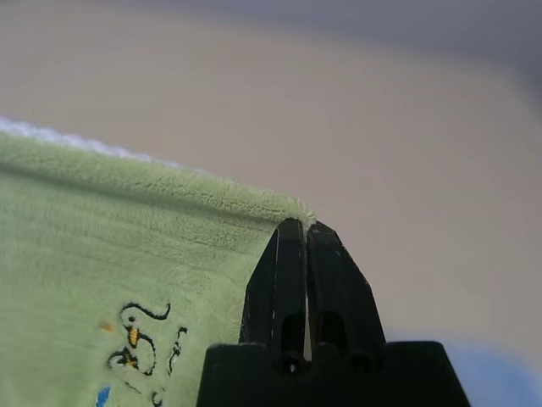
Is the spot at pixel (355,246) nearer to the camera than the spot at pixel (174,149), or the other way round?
spot at pixel (355,246)
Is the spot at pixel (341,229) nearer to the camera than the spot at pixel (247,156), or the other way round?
spot at pixel (341,229)
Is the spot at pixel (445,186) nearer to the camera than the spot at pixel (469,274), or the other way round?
spot at pixel (469,274)
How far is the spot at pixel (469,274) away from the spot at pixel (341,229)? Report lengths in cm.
12
